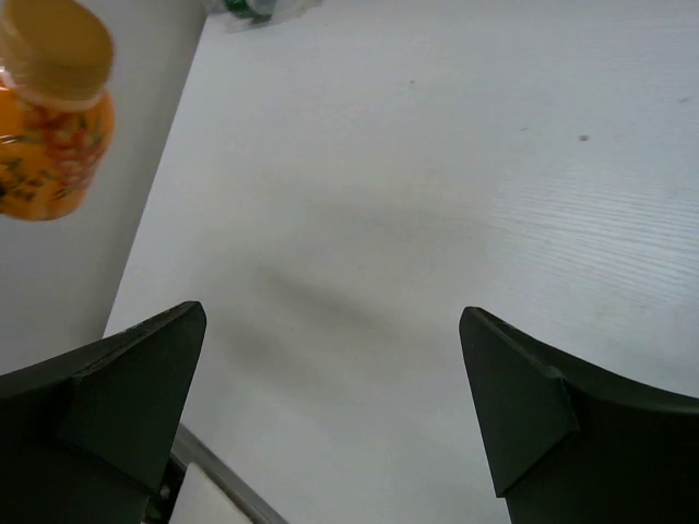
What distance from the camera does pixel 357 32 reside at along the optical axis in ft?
1.881

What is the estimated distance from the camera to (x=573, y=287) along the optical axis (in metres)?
0.365

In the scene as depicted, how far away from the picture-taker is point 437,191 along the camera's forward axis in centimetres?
45.9

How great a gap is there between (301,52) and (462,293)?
44.5cm

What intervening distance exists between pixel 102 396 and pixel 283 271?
0.489 m

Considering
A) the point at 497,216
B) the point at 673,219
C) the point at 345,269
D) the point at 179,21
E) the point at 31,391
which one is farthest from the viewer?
the point at 179,21

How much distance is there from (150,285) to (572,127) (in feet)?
2.283

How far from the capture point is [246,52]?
71.9cm

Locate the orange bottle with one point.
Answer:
[49, 109]

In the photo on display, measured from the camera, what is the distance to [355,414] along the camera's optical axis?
0.470 m

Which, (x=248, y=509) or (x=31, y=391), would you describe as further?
(x=248, y=509)

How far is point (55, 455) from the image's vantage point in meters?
0.074

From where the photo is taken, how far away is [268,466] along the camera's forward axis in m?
0.530

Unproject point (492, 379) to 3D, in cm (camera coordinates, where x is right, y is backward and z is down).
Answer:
(3.9, -11.7, 3.0)

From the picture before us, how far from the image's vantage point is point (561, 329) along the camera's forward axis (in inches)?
14.36

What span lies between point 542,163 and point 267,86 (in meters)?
0.450

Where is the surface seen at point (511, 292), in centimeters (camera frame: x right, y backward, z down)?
(15.0, -39.5, 2.2)

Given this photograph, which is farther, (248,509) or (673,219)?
(248,509)
